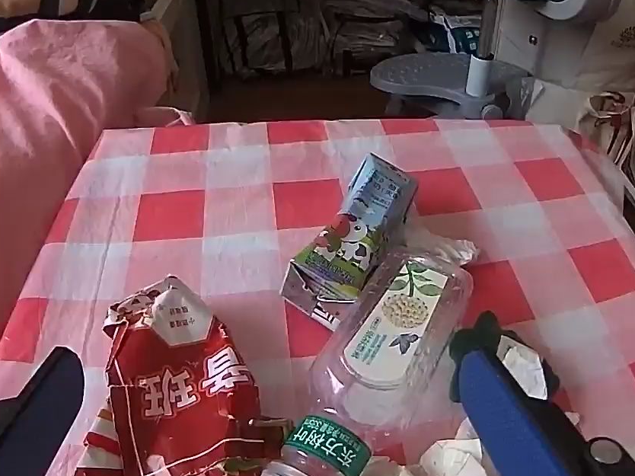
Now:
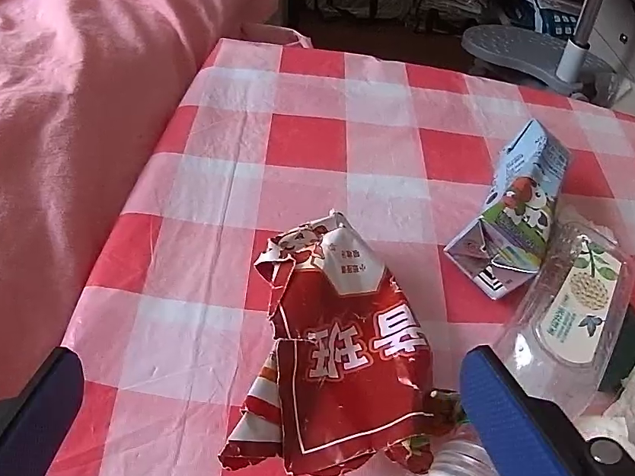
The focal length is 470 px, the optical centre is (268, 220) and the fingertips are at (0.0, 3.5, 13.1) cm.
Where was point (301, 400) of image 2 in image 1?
[138, 435]
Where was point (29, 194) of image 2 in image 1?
out of view
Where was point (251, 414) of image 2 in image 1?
[92, 446]
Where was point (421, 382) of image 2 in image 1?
[240, 413]
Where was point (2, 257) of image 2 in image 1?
out of view
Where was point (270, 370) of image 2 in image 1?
[107, 411]
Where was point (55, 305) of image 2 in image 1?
out of view
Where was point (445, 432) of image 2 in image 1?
[273, 455]
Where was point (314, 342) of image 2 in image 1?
[146, 387]
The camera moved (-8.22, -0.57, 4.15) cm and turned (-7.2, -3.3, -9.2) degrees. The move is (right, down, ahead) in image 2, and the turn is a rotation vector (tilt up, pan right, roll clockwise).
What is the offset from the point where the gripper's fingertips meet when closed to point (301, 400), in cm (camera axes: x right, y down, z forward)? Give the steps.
Same point in image 1: (138, 435)
Lens distortion: too large to triangulate
Depth ≈ 19.0 cm
Right of the camera ≈ 1.4 cm
Down from the camera ≈ 7.7 cm
From the fingertips = (right, down, depth) - fingertips = (1.4, 7.7, 19.0) - (0.0, 3.5, 13.1) = (1.4, 4.2, 5.9) cm
Would closing now pinch that exact spot? no
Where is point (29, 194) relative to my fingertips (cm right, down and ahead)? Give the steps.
Same point in image 1: out of view, so can't triangulate
Depth ≈ 26.5 cm
Right of the camera ≈ -14.9 cm
Down from the camera ≈ -1.6 cm
From the fingertips = (right, down, depth) - fingertips = (-14.9, -1.6, 26.5) - (0.0, 3.5, 13.1) = (-14.9, -5.1, 13.4) cm
Would closing now pinch that exact spot? no
